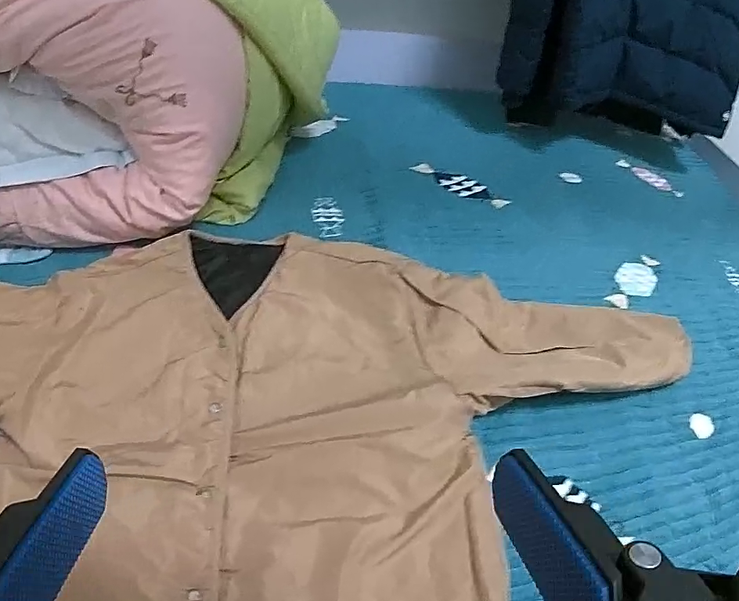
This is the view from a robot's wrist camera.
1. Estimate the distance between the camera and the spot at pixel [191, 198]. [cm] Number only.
55.9
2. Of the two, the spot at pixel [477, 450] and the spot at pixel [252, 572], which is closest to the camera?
spot at pixel [252, 572]
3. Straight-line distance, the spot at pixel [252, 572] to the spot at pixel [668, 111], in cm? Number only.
112.6
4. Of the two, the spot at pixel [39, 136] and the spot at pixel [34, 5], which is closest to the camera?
spot at pixel [34, 5]
